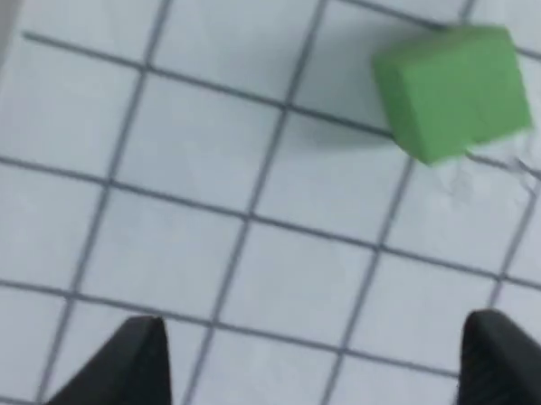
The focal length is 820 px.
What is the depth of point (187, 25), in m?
0.27
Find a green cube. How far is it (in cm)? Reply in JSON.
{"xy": [450, 81], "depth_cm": 24.4}
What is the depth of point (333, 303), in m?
0.29
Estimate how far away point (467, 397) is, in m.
0.11
